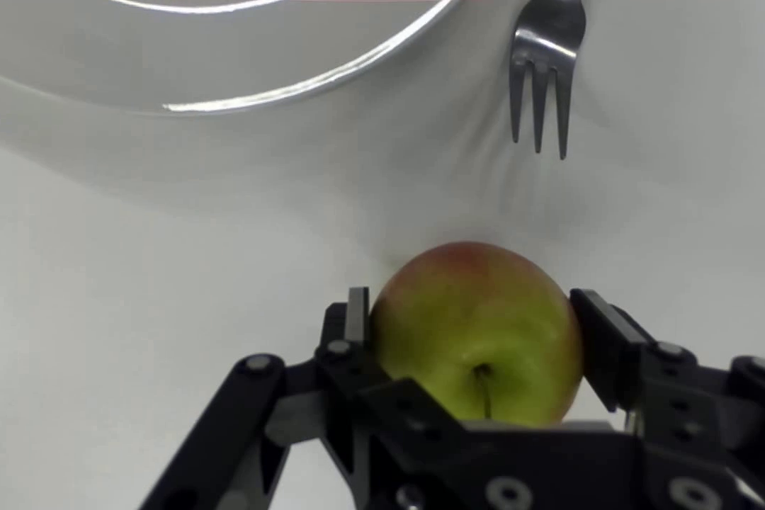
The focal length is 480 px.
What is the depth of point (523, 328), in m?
0.136
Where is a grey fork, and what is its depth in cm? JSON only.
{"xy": [549, 42], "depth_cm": 17.3}
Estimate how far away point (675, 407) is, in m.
0.092
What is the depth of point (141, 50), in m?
0.164
